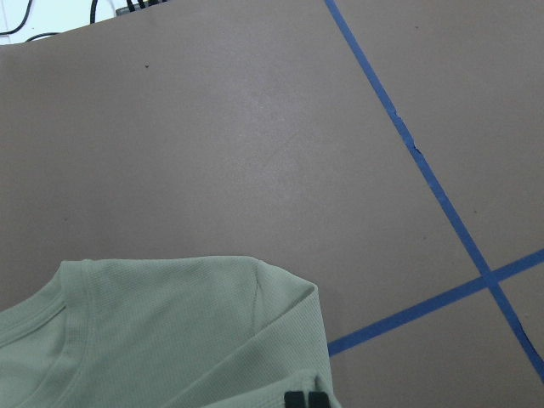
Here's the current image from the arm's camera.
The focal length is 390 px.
Pixel (412, 215) sits 14.0 inches from the camera.
Of pixel (399, 269) and pixel (505, 54), the lower depth value goes to pixel (399, 269).
The range from the camera to pixel (237, 383) is 11.8 inches.
Looking through the camera, pixel (316, 129) is about 15.2 inches away.
Pixel (88, 118) has a depth from the camera of 15.3 inches.
Pixel (291, 187) appears at a camera distance of 14.3 inches.
Pixel (505, 54) lies at a distance from pixel (399, 269) of about 10.7 inches.
